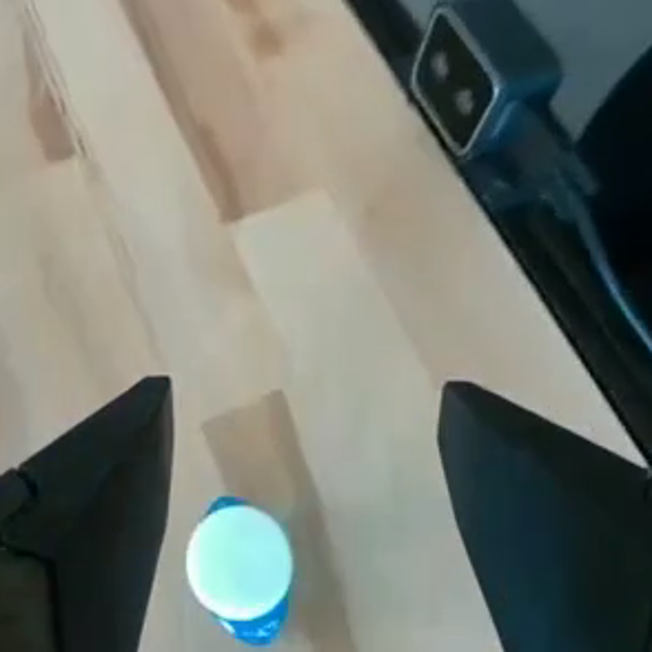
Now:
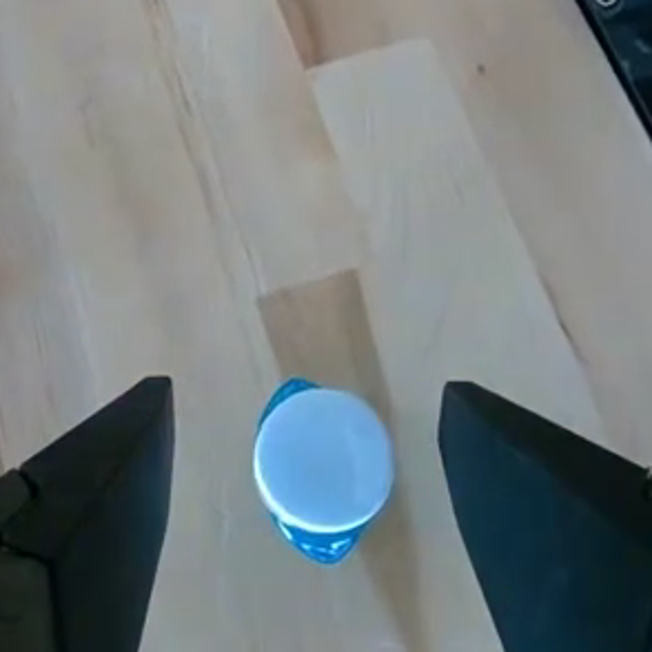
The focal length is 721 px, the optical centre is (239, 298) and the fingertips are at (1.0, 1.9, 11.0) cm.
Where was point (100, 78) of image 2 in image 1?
[55, 247]
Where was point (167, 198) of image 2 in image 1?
[118, 345]
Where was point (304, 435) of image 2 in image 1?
[226, 545]
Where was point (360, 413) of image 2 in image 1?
[268, 526]
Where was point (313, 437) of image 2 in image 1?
[233, 546]
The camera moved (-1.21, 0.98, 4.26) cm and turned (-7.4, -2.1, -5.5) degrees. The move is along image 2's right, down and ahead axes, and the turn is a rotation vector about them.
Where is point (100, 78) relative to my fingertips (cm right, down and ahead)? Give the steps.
In image 1: (55, 247)
Lens distortion: small
Without the rotation = (55, 247) rotated by (7.4, 2.1, 5.5) degrees = (90, 137)
Parallax in y = 137 − 78 = 59 px
Pixels from centre = 137 − 298 = -161 px
Depth = (focal length × move down − pixels from centre × move ahead) / parallax = (721 × 0.98 − (-161) × 4.26) / 59 = (706.58 − (-685.86)) / 59 = 1392.44 / 59 = 23.6 cm
Right of the camera = (x − centre x) × depth / focal length = (100 − 239) × 23.6 / 721 = -4.5 cm
Down from the camera = (y − centre y) × depth / focal length = (78 − 298) × 23.6 / 721 = -7.2 cm
From the fingertips = (right, down, depth) − fingertips = (-4.5, -7.2, 23.6) − (1.0, 1.9, 11.0) = (-5.5, -9.1, 12.6) cm
Is that point where the fingertips would close? no
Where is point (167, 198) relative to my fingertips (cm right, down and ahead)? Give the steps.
In image 1: (118, 345)
Lens distortion: small
Without the rotation = (118, 345) rotated by (7.4, 2.1, 5.5) degrees = (145, 241)
Parallax in y = 241 − 198 = 43 px
Pixels from centre = 241 − 298 = -57 px
Depth = (focal length × move down − pixels from centre × move ahead) / parallax = (721 × 0.98 − (-57) × 4.26) / 43 = (706.58 − (-242.82)) / 43 = 949.4 / 43 = 22.1 cm
Right of the camera = (x − centre x) × depth / focal length = (167 − 239) × 22.1 / 721 = -2.2 cm
Down from the camera = (y − centre y) × depth / focal length = (198 − 298) × 22.1 / 721 = -3.1 cm
From the fingertips = (right, down, depth) − fingertips = (-2.2, -3.1, 22.1) − (1.0, 1.9, 11.0) = (-3.2, -5.0, 11.1) cm
Is that point where the fingertips would close? no
